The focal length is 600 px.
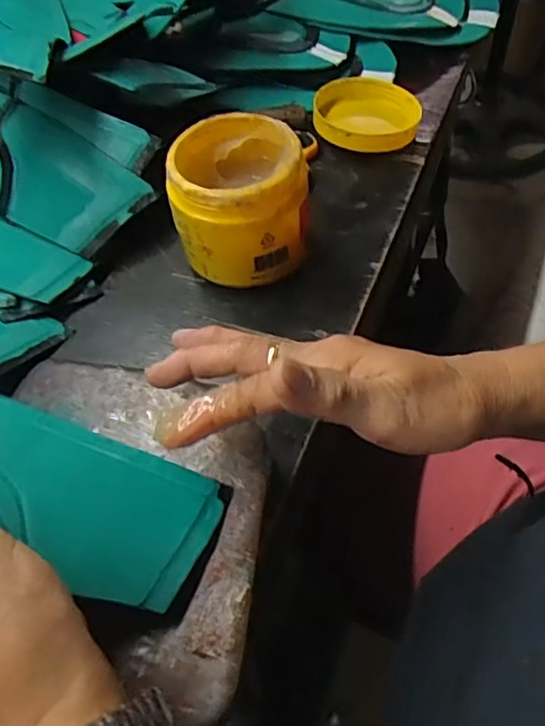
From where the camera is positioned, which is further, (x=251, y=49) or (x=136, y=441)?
(x=251, y=49)

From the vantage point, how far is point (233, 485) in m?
0.33

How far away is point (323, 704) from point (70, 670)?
31.08 inches

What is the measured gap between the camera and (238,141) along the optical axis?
43.1 cm

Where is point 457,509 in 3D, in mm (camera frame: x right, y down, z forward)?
(135, 107, 433)

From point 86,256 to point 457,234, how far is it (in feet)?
4.24

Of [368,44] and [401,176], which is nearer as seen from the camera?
[401,176]

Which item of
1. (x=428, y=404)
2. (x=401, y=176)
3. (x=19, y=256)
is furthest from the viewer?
(x=401, y=176)

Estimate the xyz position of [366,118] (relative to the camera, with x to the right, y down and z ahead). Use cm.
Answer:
(8.3, -21.7, 53.9)

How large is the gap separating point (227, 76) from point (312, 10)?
0.418ft

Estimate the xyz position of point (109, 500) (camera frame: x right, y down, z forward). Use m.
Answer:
(-0.081, 0.068, 0.298)

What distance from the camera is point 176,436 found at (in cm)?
27.0

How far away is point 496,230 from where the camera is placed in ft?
5.01

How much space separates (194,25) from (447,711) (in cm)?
61.5

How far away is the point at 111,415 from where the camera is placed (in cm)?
36.3

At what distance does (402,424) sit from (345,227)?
267 millimetres

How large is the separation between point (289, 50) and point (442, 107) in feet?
0.52

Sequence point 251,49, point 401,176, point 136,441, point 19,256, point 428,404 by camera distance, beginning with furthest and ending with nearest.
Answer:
point 251,49, point 401,176, point 19,256, point 136,441, point 428,404

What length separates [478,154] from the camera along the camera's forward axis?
1.65 meters

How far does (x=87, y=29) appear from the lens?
58.4 centimetres

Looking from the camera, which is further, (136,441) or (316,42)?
(316,42)

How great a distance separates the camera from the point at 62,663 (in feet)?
0.70

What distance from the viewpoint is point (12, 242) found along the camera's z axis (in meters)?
0.44
